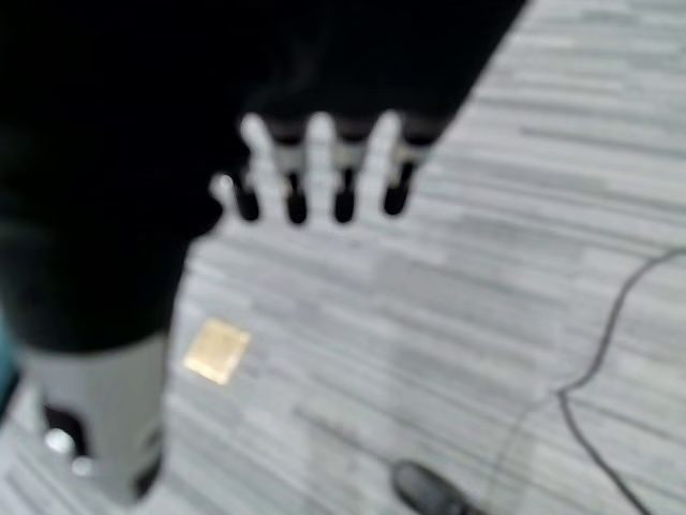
Prompt: Report the depth value at the point at x=251, y=92. (in metres) Digits only.
Response: 0.066

Prompt: What distance separates the point at x=118, y=385 from the camera, in metres? Digits only.
Response: 0.097

Prompt: i need the depth for the point at x=354, y=94
(in metres) Digits only.
Response: 0.078

Prompt: which one closer to camera, the point at x=307, y=107 or the point at x=89, y=452?
Response: point at x=307, y=107

Prompt: From where this photo was taken, how far away is the point at x=121, y=485, in metres? Digits only.
Response: 0.121

Prompt: How far does the point at x=251, y=92 sit from the point at x=121, y=485, in metres? Digits only.
Response: 0.137

Prompt: Estimate the distance between the camera and the point at x=47, y=421. (in metres) Digits only.
Response: 0.099

